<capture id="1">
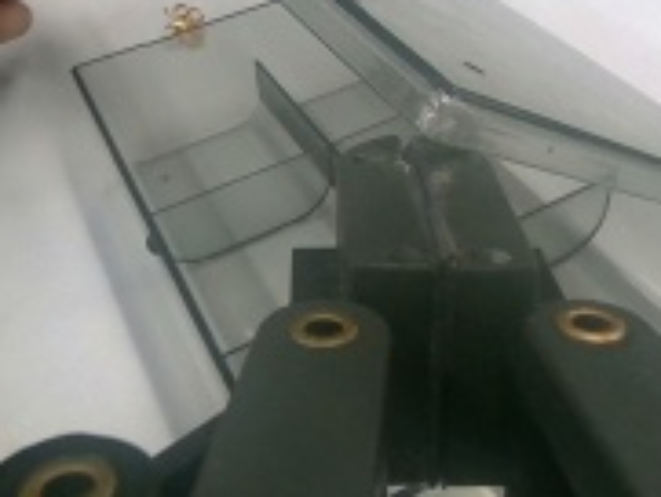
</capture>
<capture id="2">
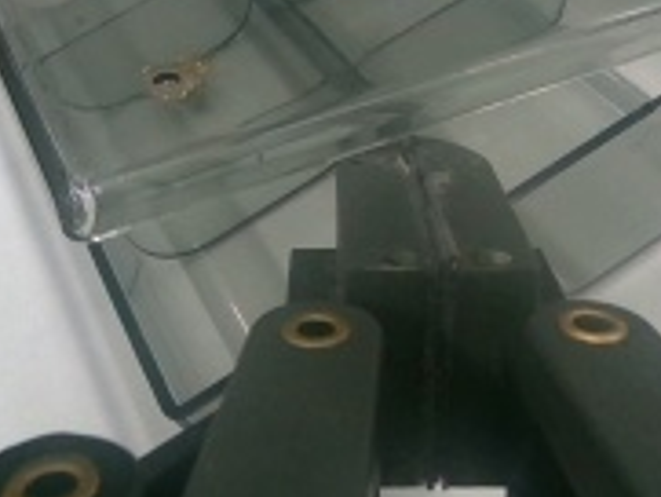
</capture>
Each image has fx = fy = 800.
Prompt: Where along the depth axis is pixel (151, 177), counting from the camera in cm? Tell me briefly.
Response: Maybe 11.0 cm.

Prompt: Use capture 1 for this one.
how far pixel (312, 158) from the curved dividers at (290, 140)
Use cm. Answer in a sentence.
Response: It's about 1.5 cm.

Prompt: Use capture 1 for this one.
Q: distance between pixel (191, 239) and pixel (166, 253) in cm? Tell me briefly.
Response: Looks like 6.4 cm.

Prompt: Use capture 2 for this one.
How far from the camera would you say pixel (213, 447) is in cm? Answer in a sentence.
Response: The depth is 6.2 cm.

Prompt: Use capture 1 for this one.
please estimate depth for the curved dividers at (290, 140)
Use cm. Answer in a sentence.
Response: It's 28.2 cm away.

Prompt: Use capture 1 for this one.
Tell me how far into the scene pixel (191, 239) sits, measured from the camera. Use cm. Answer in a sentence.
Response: I'd estimate 24.9 cm.

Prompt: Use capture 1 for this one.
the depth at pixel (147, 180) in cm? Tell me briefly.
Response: Around 27.3 cm.

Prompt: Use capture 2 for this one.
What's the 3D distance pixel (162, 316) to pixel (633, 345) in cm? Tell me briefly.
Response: Just about 11.7 cm.

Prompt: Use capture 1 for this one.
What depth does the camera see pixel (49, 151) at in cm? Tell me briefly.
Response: About 29.9 cm.

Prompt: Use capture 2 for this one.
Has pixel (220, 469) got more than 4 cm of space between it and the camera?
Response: Yes.

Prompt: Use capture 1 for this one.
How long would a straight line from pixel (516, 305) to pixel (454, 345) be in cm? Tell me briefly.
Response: About 0.7 cm.

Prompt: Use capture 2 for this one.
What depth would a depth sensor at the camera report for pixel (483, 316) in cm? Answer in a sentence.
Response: It's 8.3 cm away.

